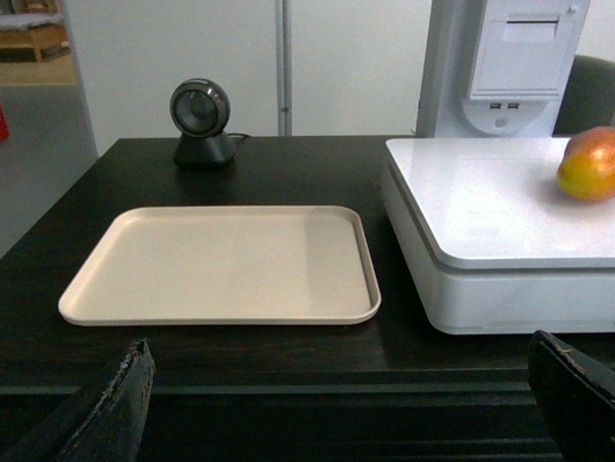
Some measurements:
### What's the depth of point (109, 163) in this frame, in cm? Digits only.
76

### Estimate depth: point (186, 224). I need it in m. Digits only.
0.58

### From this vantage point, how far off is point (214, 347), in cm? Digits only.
40

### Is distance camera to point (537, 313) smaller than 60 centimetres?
yes

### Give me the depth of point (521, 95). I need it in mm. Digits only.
617

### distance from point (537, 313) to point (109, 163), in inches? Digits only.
26

